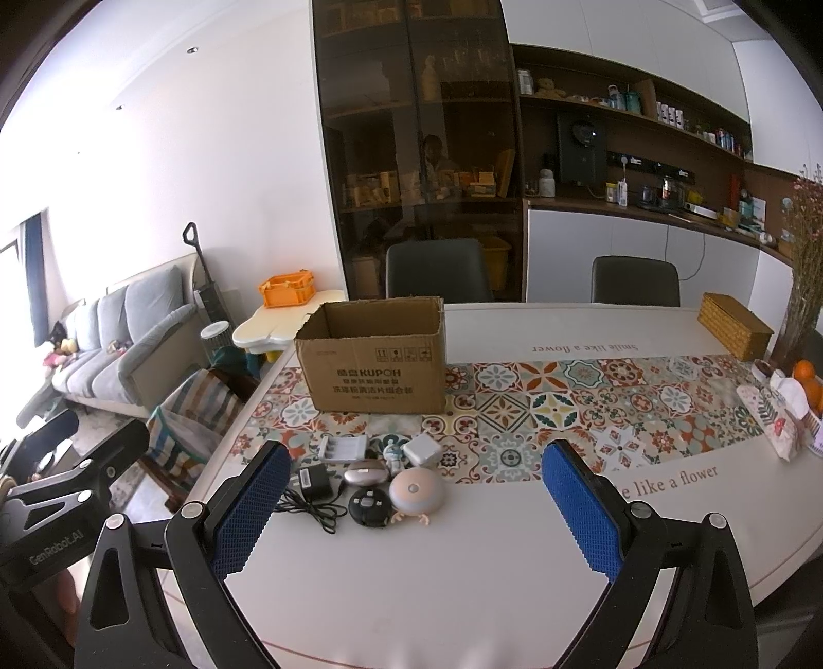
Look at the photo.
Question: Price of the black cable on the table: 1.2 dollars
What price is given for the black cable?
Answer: 1.2 dollars

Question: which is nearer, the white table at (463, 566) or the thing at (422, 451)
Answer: white table

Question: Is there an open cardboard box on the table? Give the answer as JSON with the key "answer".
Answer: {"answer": "yes"}

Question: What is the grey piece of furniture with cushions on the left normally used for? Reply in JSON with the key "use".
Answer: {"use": "sitting and relaxing"}

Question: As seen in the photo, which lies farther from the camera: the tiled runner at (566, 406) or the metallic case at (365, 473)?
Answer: tiled runner

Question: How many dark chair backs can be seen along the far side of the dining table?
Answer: There are two dark chair backs along the far side of the table.

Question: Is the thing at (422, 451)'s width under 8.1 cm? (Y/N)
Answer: Y

